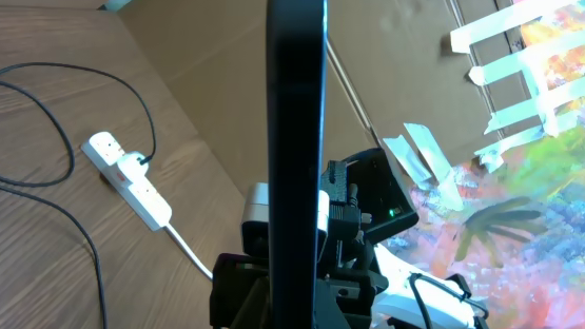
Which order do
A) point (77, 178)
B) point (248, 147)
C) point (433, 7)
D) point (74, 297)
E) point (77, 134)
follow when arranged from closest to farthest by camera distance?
point (74, 297), point (77, 178), point (77, 134), point (433, 7), point (248, 147)

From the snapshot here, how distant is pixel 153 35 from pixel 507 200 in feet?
3.721

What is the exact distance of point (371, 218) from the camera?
268 millimetres

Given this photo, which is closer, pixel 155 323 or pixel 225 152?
pixel 155 323

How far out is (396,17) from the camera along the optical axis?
85.7cm

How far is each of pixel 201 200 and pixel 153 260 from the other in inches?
9.70

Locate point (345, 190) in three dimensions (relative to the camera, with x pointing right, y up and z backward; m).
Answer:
(0.037, -0.018, -0.241)

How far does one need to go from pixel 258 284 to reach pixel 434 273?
1.237 meters

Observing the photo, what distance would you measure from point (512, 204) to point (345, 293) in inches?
41.39

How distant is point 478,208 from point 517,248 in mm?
212

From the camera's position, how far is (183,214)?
76.6cm

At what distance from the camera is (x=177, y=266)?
67.6cm

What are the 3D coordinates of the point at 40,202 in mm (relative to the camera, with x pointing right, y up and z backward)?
(-361, -55, -488)

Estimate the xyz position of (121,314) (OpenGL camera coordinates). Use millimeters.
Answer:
(-264, -232, -522)

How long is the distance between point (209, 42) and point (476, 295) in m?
1.202

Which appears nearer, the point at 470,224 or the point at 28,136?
the point at 28,136

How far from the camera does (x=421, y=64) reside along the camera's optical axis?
2.939 feet

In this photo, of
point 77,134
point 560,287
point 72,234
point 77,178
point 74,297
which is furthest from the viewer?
point 560,287

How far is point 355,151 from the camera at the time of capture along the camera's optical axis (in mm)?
999

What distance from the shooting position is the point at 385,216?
269mm

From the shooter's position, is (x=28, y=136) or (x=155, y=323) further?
(x=155, y=323)

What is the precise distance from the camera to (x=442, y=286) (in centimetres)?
38.9

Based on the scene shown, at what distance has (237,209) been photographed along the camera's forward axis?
3.306ft
